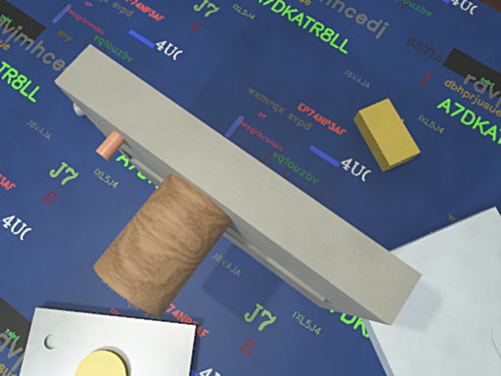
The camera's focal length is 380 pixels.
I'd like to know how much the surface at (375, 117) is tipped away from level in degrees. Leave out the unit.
0
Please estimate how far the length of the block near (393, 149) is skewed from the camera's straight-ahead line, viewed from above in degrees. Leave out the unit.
25
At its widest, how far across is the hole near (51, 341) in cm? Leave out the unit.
1.2
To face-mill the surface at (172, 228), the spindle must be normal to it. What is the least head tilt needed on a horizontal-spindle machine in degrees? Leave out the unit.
81
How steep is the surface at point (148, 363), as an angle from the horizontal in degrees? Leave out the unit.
0
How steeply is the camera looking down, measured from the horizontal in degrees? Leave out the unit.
75
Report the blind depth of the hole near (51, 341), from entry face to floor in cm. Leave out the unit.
0.3
